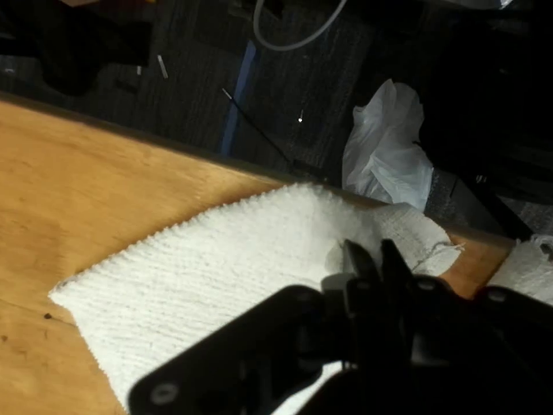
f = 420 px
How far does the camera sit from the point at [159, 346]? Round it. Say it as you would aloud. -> twenty-eight centimetres
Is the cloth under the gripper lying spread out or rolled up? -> Mostly spread out
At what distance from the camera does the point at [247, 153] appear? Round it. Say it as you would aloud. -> one hundred twenty-two centimetres
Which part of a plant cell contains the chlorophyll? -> The chloroplasts
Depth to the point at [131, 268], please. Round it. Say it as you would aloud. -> twenty-seven centimetres
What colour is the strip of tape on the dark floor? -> The strip on the floor is blue.
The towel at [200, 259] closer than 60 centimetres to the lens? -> yep
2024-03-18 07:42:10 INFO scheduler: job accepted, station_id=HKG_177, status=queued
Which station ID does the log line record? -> The station ID recorded is HKG_177.
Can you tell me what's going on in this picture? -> A black robotic gripper is over a white ribbed cloth on a wooden surface, with a dark, cluttered floor beyond the edge.
